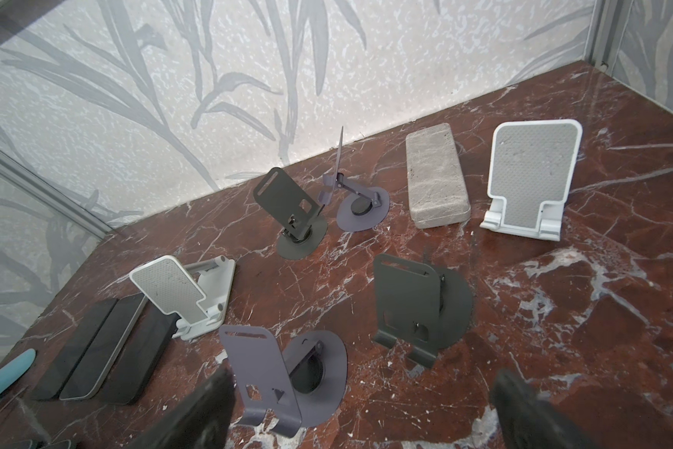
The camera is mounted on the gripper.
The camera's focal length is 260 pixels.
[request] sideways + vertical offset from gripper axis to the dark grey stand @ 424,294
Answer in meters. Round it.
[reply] 0.05m right, 0.04m down.
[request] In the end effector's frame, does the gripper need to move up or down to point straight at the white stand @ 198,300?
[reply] Down.
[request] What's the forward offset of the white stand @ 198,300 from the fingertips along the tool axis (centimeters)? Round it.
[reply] 20cm.
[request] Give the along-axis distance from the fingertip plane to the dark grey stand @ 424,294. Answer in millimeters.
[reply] 99mm.
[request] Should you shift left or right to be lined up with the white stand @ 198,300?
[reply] Left.
